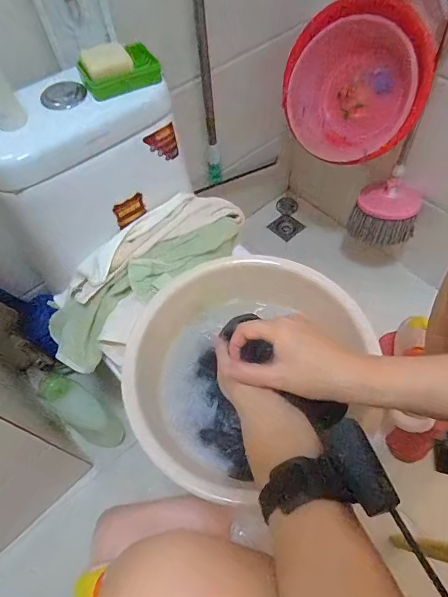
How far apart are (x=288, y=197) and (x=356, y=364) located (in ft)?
4.037

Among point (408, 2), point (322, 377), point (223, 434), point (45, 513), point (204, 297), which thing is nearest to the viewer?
point (322, 377)

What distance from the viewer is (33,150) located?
0.599 m

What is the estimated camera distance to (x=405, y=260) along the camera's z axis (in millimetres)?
1202

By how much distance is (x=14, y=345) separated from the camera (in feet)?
3.096

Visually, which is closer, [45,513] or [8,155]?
[8,155]

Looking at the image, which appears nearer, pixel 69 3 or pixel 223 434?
pixel 223 434

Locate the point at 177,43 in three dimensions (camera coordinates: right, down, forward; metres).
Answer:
(-0.102, -0.563, 0.860)

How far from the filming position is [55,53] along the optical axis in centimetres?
69.9

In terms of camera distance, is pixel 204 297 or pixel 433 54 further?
pixel 433 54

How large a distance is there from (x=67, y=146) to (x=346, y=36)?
67.0 cm

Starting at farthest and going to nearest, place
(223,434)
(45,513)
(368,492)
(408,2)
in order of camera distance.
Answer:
(45,513)
(408,2)
(223,434)
(368,492)

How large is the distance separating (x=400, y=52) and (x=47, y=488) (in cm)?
135.6

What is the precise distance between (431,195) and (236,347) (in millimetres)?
899

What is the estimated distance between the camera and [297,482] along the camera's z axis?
31.4 cm

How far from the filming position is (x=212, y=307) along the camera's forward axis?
642 millimetres

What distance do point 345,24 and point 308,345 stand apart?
815 millimetres

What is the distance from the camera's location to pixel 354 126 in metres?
1.027

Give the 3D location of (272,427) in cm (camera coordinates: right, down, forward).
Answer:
(4.6, 12.3, 37.2)

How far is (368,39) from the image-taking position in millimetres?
864

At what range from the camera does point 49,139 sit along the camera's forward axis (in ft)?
1.974

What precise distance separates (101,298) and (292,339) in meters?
0.424

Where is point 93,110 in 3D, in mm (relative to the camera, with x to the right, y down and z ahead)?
(-204, -294, 609)
